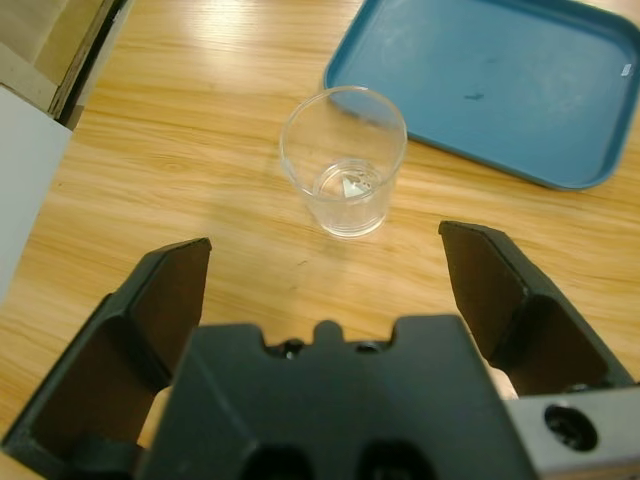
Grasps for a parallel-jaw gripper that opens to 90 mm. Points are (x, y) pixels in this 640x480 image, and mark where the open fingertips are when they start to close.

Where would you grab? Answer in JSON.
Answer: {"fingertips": [[300, 206], [406, 180]]}

